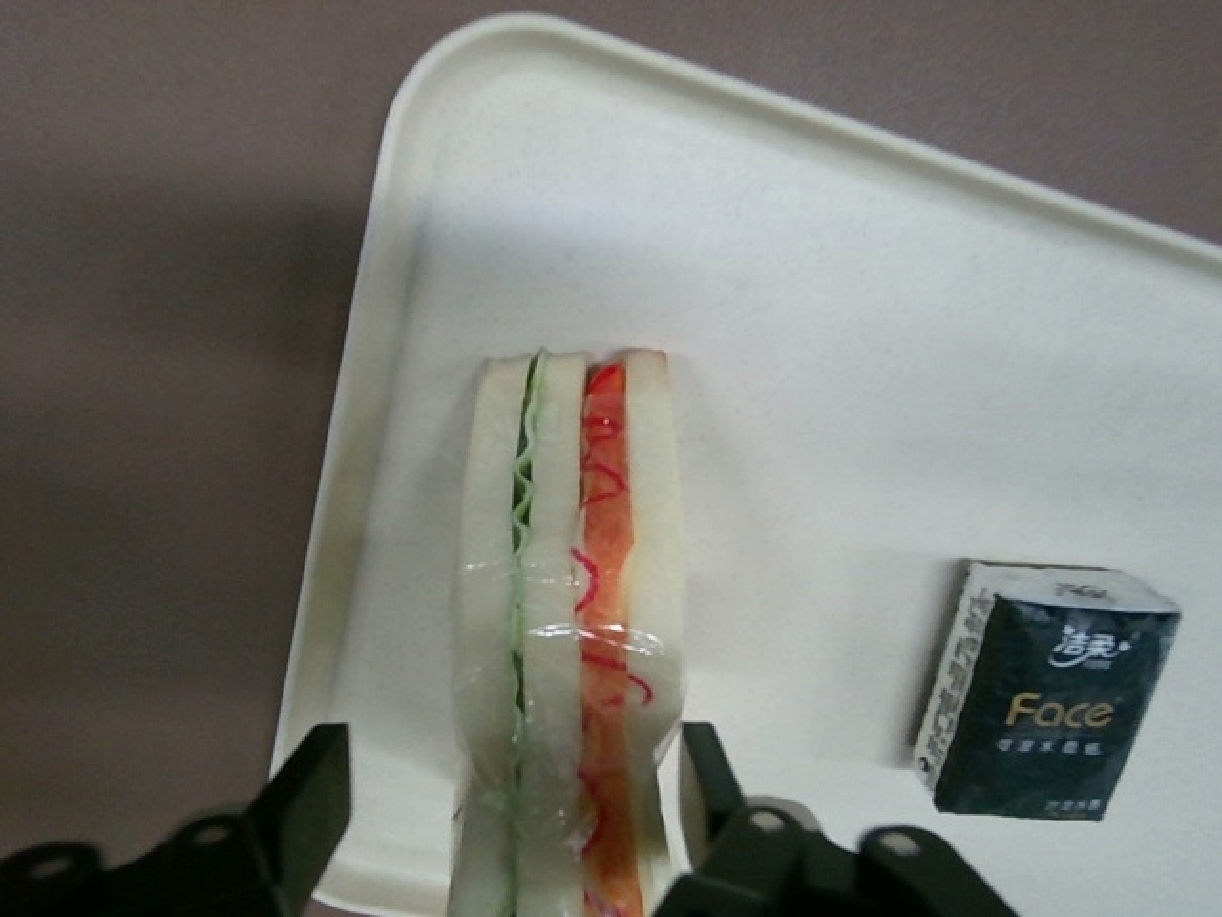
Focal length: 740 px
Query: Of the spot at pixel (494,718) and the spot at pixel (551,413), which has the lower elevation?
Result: the spot at pixel (551,413)
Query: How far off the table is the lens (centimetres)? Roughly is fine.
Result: 20 cm
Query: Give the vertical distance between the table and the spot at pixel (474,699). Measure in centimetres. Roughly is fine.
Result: 8 cm
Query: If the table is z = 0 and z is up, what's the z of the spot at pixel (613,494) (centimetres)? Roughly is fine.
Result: 6 cm
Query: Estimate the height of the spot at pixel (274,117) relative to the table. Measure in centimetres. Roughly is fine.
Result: 0 cm
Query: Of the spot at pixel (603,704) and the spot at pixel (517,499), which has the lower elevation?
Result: the spot at pixel (517,499)
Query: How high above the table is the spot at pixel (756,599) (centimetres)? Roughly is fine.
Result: 0 cm
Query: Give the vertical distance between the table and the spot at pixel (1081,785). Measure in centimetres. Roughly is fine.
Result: 3 cm
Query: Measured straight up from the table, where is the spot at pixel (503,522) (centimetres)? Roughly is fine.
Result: 6 cm
